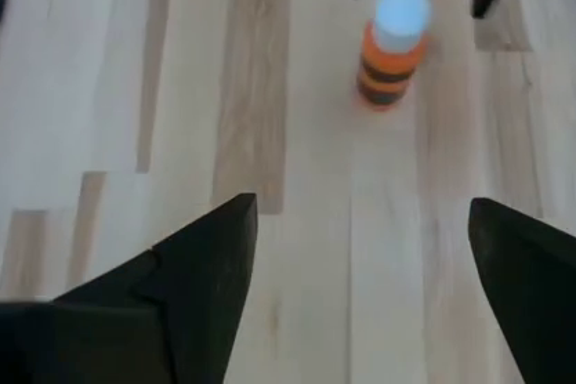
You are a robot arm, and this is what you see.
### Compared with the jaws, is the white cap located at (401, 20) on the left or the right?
right

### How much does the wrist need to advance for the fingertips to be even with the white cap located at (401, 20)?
roughly 12.0 centimetres

